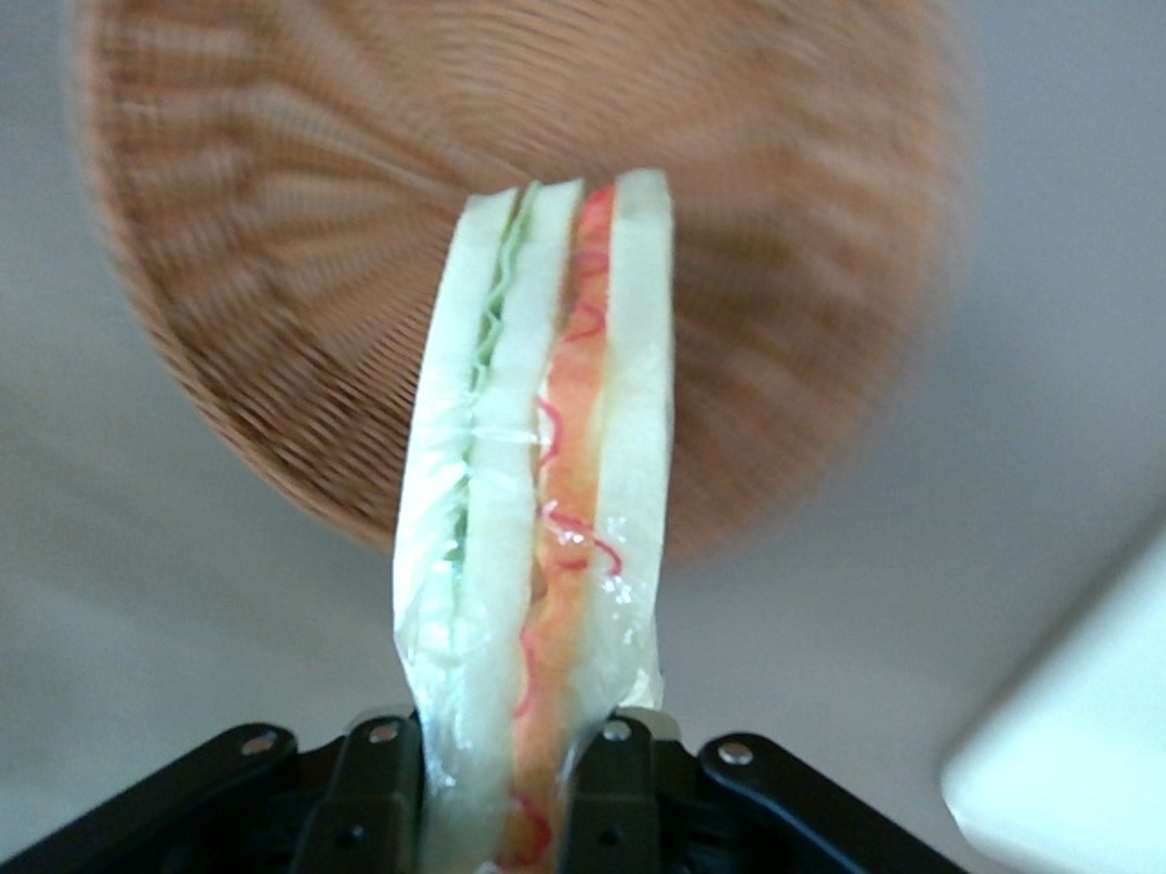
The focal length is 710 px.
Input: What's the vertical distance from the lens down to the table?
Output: 28.7 cm
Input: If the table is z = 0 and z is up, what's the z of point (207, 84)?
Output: 2.1 cm
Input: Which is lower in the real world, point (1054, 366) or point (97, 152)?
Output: Point (1054, 366)
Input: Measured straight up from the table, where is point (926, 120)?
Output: 3.5 cm
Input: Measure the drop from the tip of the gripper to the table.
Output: 16.6 cm
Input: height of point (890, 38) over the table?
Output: 3.3 cm
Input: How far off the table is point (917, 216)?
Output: 3.8 cm
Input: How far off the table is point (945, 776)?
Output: 0.0 cm
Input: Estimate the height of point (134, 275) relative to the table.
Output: 4.9 cm
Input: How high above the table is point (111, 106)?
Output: 4.4 cm
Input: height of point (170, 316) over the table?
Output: 4.5 cm
